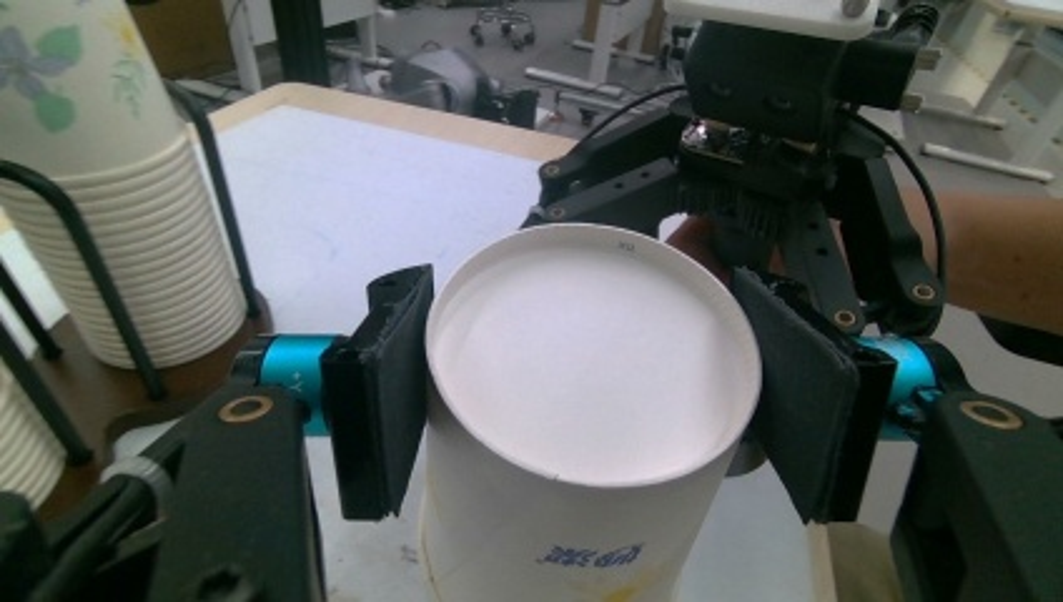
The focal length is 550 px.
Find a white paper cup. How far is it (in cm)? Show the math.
Position in the image: (595, 359)
Edge pixels: (429, 413), (750, 413)
Apparent span = 750 - 429 = 321 px
Real span ≈ 4.9 cm
Depth = focal length × real span / apparent span = 550 × 4.9 / 321 = 8.4 cm
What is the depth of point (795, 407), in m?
0.082
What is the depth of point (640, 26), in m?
2.988
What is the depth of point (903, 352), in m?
0.079
